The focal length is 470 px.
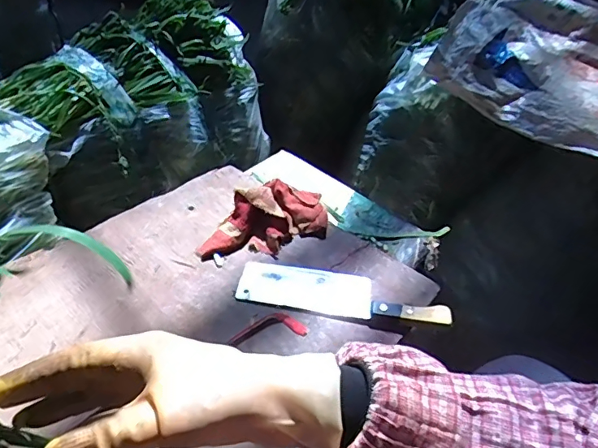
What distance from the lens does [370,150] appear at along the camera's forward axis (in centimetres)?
107.4

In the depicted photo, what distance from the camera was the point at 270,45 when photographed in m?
1.22

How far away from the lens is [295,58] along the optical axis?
1.17 m

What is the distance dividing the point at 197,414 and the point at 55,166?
70.4 cm

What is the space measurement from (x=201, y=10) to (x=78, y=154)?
0.41 m

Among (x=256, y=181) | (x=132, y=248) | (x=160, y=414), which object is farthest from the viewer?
(x=256, y=181)

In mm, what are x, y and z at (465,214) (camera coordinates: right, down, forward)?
(336, -19, 974)

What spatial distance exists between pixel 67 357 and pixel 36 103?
0.69m

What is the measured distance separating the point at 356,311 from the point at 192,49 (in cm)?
64.9

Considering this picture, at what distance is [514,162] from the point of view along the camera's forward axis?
2.707ft

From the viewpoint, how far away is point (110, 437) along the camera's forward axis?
235 millimetres

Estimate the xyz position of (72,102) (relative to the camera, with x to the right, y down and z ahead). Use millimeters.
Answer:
(-402, -216, 804)

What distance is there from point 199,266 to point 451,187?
569 millimetres

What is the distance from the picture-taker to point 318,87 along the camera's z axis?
47.80 inches

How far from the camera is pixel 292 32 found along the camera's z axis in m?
1.15

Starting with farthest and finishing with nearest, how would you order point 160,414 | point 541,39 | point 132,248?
point 541,39 > point 132,248 > point 160,414

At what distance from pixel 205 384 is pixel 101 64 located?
2.627ft

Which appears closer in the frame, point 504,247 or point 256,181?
point 256,181

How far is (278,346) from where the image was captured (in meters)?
0.56

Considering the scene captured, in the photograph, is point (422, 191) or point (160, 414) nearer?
point (160, 414)

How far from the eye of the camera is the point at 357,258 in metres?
0.67

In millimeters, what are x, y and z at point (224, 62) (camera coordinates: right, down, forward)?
(-157, -341, 973)
